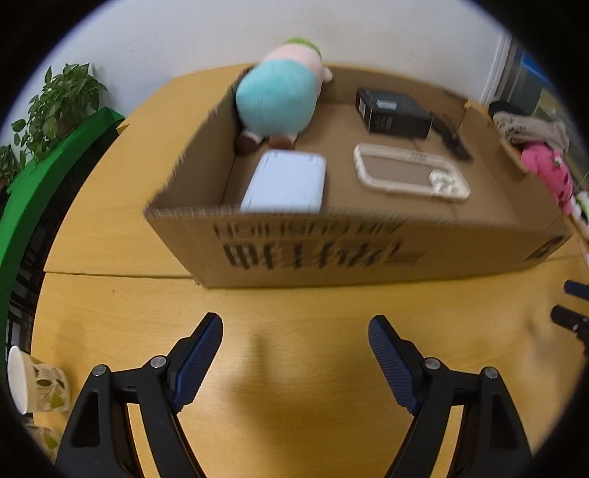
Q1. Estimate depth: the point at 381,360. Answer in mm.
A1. 93 mm

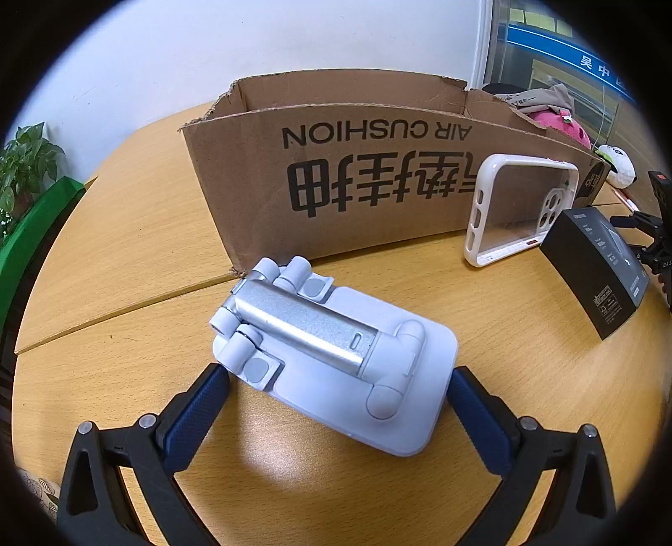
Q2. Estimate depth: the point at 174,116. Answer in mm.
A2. 516 mm

